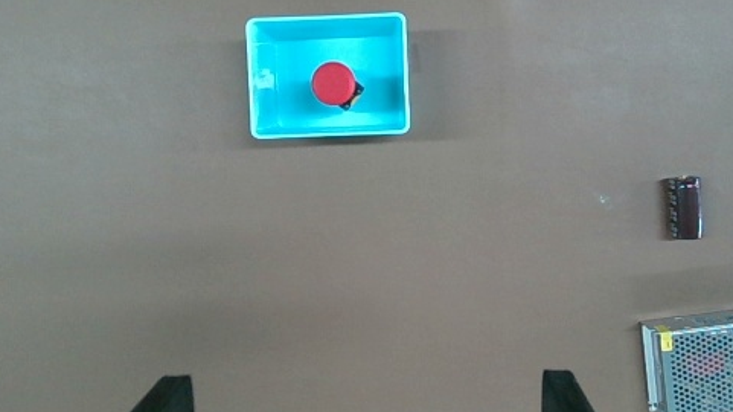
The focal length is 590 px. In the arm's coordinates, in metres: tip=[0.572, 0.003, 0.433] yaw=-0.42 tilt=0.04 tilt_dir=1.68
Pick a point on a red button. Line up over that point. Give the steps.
Red button: at (334, 81)
Spot straight below the gripper: (407, 200)
Error right in the picture ≈ -0.060 m
Error up in the picture ≈ 0.115 m
Picture right, in the arm's axes = (cos(yaw), sin(yaw)) = (cos(-0.42), sin(-0.42)) = (0.913, -0.408)
Picture up, in the arm's axes = (-sin(yaw), cos(yaw)) = (0.408, 0.913)
Move = error right × picture right + error up × picture up = -0.060 × (0.913, -0.408) + 0.115 × (0.408, 0.913) = (-0.008, 0.129) m
New position = tip + move = (0.572, 0.003) + (-0.008, 0.129) = (0.564, 0.132) m
Distance to move = √((-0.008)² + 0.129²) = 0.129 m
Already lined up (within 0.02 m)? 0.129 ≥ 0.02, so no
